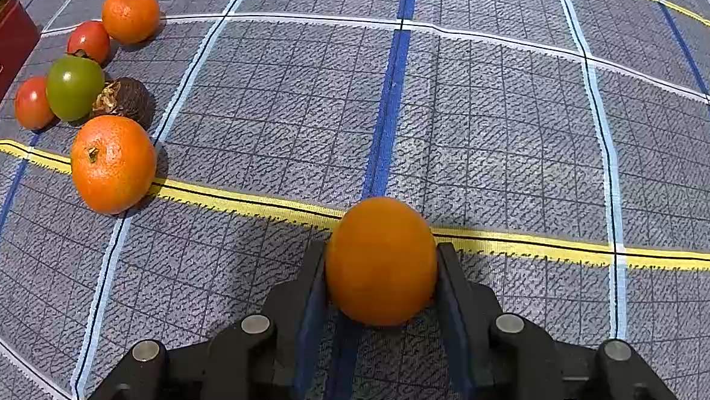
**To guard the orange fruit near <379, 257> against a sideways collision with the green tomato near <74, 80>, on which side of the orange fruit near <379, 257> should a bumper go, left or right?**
left

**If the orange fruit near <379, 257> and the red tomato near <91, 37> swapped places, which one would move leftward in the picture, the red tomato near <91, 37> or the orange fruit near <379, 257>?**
the orange fruit

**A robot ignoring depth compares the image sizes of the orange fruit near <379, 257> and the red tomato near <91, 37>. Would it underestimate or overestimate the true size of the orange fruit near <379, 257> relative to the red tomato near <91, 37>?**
overestimate

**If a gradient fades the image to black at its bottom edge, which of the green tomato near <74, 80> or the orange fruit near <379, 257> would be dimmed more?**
the orange fruit

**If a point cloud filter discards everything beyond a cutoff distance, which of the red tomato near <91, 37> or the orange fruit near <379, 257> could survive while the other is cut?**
the orange fruit

